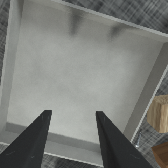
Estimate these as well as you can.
**Where does the block at 167,113 sit relative to the end effector, in its frame, along all three axes? In cm, please.**
You'd move 14.1 cm right, 4.0 cm down and 4.5 cm forward.

